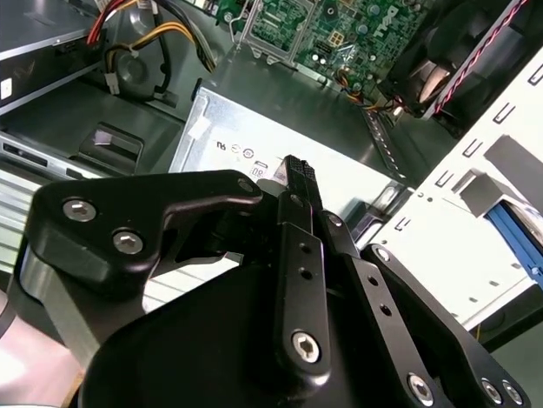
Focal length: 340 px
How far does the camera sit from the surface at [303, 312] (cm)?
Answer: 7.1 cm
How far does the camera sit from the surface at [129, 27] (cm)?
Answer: 31.1 cm
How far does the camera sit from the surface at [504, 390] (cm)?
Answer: 7.7 cm
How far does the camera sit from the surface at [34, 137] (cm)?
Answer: 22.3 cm
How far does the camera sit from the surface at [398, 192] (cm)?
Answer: 22.0 cm
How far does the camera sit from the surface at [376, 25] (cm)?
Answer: 29.1 cm
